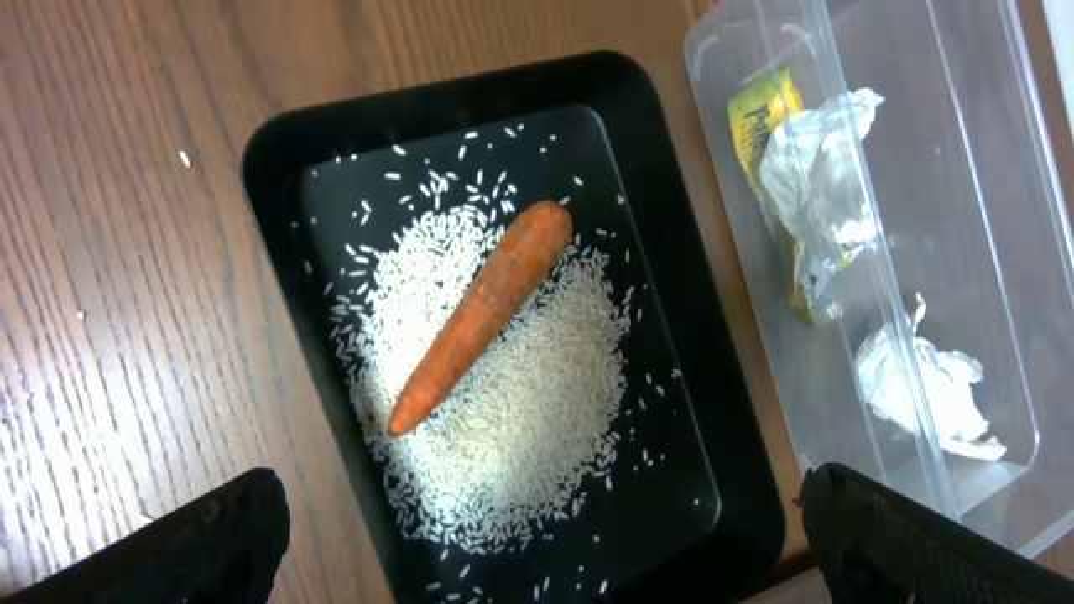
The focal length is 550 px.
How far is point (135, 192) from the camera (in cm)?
22.4
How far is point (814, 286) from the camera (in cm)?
28.0
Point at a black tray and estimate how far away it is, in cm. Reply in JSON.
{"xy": [702, 546], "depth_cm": 30.0}
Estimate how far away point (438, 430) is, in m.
0.26
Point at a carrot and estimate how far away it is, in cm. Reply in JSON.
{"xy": [521, 262], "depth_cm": 24.8}
